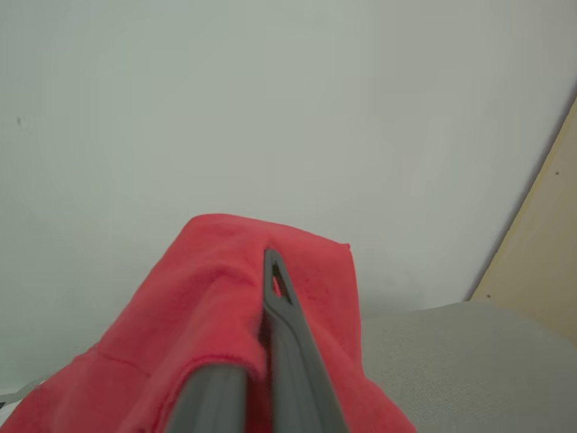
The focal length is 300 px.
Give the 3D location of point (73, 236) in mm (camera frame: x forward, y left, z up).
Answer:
(446, 350, -31)

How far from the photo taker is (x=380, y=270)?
759mm

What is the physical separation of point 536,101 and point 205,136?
0.796 metres

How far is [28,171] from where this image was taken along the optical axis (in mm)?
394

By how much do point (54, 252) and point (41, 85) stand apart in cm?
24.9

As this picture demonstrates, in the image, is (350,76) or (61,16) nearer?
(61,16)

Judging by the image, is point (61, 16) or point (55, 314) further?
point (55, 314)

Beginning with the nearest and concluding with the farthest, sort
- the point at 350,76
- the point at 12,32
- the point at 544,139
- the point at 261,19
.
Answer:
the point at 12,32
the point at 261,19
the point at 350,76
the point at 544,139

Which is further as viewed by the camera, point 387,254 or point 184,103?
point 387,254

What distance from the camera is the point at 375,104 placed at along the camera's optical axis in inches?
22.86

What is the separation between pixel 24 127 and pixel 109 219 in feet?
0.546

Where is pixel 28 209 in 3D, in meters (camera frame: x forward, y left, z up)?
(0.408, 0.392, 0.012)

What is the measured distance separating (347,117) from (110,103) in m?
0.395

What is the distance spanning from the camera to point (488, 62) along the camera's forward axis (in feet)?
2.116

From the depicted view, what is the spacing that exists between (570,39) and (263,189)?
0.809 meters

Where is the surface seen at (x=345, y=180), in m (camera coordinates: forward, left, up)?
(0.618, -0.113, 0.073)

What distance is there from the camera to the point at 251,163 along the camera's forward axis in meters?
0.527

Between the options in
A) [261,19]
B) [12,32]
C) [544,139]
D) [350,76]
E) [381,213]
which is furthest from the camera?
[544,139]

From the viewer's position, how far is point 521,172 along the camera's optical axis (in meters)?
0.840

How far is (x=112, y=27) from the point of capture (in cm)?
38.4

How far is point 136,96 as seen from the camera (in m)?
0.423

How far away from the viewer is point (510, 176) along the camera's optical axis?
32.65 inches

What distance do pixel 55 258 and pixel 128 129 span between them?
244 millimetres
